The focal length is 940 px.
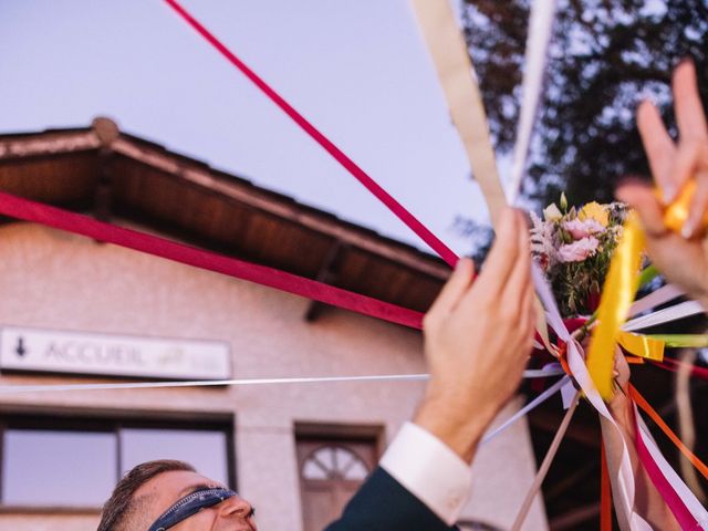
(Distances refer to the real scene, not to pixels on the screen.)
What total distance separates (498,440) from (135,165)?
405cm

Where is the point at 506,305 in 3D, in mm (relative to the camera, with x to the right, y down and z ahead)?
(176, 47, 1085)

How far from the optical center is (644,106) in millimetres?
1249

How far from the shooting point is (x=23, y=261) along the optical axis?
752 centimetres

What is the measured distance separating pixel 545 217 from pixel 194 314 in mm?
5299

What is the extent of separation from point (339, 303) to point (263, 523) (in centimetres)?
528

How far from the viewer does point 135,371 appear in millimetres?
7160

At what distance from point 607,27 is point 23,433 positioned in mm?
6936

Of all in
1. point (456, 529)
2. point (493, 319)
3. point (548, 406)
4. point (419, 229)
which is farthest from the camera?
point (548, 406)

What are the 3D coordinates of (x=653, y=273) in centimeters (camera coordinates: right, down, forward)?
(65, 2, 203)

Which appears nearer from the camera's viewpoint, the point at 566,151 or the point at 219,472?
the point at 219,472

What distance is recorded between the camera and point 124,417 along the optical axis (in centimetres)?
720

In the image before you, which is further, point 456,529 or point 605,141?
point 605,141

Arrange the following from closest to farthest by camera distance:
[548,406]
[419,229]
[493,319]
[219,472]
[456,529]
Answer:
[493,319] < [456,529] < [419,229] < [219,472] < [548,406]

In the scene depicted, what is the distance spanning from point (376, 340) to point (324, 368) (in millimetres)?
714

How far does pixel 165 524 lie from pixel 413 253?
592cm

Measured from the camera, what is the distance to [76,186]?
26.5ft

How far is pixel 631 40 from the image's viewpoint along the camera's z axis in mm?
9742

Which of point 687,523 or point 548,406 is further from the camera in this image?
point 548,406

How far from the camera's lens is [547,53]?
113 cm

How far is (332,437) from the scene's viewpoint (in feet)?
26.2

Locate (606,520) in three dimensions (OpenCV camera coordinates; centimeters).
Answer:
(69, 70, 256)

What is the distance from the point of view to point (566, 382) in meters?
2.78
